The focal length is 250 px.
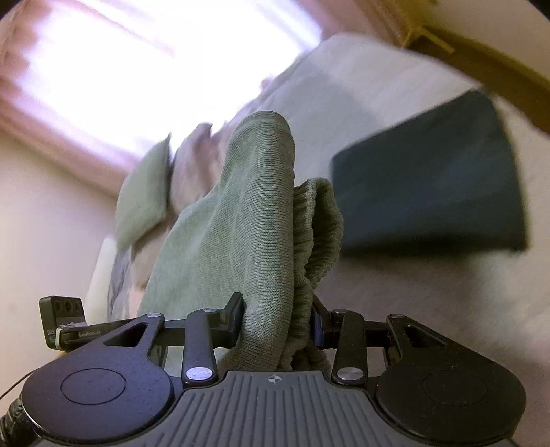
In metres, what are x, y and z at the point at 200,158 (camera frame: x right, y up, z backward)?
(-0.238, 0.283, -0.858)

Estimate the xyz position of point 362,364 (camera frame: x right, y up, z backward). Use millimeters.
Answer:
(26, -34, -60)

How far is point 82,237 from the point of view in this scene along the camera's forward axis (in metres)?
1.722

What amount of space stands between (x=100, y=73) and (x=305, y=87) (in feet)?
4.832

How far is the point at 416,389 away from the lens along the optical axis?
0.046 metres

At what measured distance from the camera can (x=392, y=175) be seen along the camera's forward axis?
33.2 cm

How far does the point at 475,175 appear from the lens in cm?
23.3

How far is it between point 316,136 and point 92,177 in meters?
2.170

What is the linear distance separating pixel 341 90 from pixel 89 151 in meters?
2.043

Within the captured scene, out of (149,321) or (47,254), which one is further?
(47,254)

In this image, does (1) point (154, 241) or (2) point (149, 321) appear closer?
(2) point (149, 321)

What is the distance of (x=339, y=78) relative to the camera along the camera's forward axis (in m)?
0.650

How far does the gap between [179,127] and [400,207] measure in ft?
5.821

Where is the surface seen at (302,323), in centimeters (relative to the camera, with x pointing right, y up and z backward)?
(1.6, -3.9, -11.1)

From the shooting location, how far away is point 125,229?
36.96 inches

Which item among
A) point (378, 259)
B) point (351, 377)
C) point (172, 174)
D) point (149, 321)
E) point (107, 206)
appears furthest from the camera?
point (107, 206)

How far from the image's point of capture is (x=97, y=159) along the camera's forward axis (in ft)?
5.819

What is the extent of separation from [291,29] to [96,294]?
2219 mm

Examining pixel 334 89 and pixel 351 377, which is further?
pixel 334 89

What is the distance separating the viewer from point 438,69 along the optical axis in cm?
37.7

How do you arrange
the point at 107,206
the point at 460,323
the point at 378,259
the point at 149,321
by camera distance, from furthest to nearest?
the point at 107,206 → the point at 378,259 → the point at 460,323 → the point at 149,321

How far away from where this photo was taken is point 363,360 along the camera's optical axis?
62mm

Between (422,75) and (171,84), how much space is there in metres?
1.545
